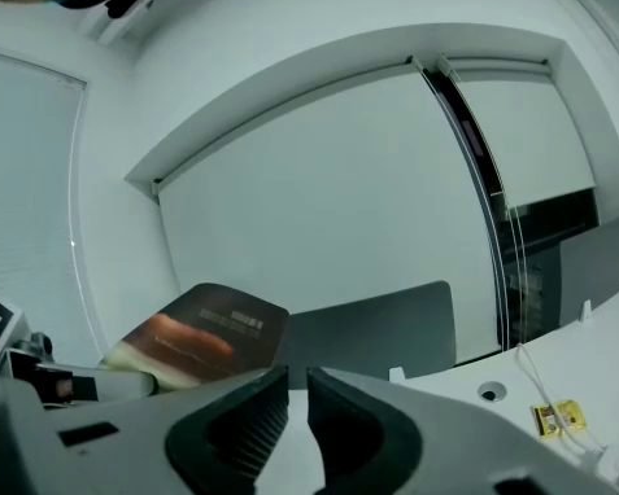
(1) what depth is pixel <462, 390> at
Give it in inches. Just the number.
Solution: 12.3
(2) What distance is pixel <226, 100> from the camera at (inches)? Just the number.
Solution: 23.4
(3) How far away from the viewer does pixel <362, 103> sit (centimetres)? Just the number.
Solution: 60.5
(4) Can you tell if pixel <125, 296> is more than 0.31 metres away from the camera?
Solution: Yes.
